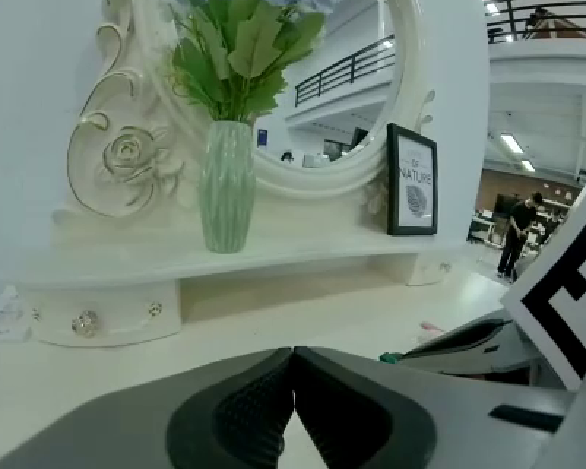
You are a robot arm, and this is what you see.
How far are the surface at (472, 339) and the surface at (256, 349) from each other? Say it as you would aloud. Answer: Twenty centimetres
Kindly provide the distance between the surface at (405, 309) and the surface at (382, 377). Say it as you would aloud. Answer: Twenty-nine centimetres
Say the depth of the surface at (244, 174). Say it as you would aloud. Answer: Twenty centimetres
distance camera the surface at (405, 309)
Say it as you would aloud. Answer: Thirty-one centimetres
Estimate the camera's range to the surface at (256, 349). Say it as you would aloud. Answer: Twenty-one centimetres
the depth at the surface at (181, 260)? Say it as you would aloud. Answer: Nineteen centimetres
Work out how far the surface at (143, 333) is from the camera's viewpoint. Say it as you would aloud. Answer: Nineteen centimetres
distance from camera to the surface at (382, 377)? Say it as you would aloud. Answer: Seven centimetres
